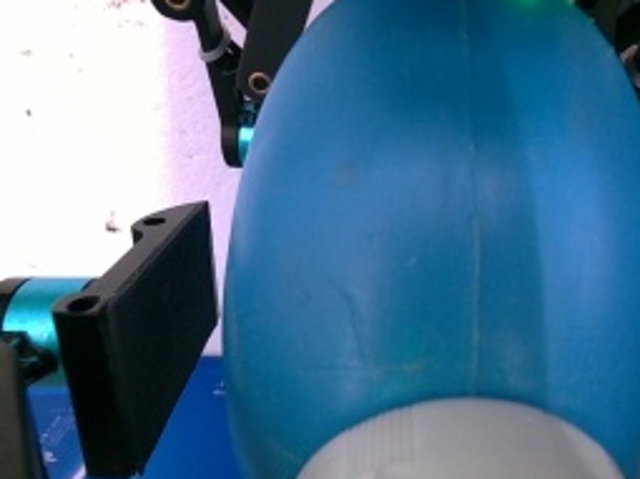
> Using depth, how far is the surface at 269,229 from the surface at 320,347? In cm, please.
~1.6 centimeters
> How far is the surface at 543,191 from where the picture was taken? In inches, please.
The camera is 2.3 inches from the surface at 543,191.
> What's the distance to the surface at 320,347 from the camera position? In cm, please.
Maybe 6.1 centimeters.
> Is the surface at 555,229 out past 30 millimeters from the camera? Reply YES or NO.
YES
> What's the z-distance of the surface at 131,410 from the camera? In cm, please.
Somewhere near 7.5 centimeters.
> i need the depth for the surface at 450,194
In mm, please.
It's roughly 59 millimeters from the lens.
